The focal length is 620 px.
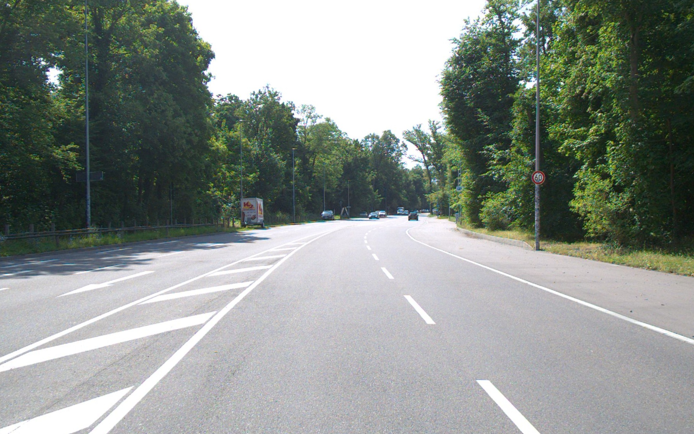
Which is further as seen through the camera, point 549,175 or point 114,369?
point 549,175

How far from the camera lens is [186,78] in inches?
1650

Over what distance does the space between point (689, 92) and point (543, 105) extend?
9422 millimetres

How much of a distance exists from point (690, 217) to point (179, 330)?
93.3 feet

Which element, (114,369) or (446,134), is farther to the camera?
(446,134)

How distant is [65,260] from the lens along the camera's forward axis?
779 inches

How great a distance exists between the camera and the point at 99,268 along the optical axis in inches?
650

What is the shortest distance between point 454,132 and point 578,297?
41629 millimetres

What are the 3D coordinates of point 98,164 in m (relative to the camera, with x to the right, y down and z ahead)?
(-14.41, -2.88, 36.01)

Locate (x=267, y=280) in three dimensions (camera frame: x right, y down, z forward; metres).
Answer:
(-1.78, 1.36, 13.88)

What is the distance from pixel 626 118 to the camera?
22848 millimetres

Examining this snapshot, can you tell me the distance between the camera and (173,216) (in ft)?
147

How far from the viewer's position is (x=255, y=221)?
172 ft

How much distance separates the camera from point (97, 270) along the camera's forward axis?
16.1m

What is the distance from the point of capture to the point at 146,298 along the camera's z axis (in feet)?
35.9

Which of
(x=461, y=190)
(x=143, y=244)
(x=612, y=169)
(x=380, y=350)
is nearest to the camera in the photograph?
(x=380, y=350)

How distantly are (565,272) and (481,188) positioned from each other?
1401 inches

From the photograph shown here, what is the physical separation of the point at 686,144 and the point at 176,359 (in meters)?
29.2

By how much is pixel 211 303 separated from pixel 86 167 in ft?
82.1

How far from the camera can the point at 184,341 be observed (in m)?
7.38

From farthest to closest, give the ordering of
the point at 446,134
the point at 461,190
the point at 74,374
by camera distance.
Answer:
the point at 461,190 > the point at 446,134 > the point at 74,374

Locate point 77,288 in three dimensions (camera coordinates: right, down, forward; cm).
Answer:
(-530, 134, 1220)
